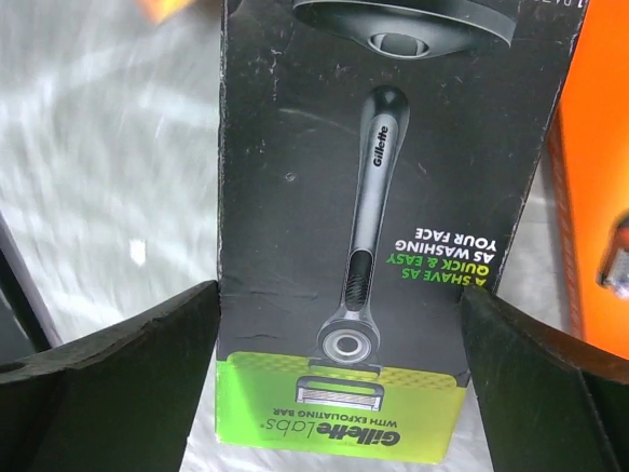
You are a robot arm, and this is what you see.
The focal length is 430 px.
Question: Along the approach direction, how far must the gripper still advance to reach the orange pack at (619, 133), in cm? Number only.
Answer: 4.5

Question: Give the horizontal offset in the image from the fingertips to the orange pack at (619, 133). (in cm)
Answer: right: 10.1

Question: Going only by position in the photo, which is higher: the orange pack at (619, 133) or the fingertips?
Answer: the orange pack at (619, 133)

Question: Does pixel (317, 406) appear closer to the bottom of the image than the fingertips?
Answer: yes

